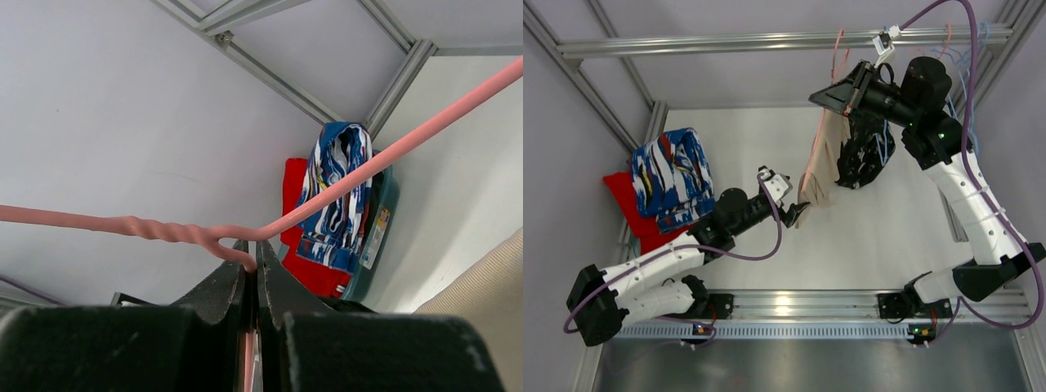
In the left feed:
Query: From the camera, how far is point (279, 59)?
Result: about 72.6 cm
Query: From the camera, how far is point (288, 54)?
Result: about 73.1 cm
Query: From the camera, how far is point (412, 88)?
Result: about 78.4 cm
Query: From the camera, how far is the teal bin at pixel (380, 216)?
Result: about 62.8 cm
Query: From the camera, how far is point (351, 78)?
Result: about 81.1 cm
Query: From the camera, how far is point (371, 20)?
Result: about 77.3 cm
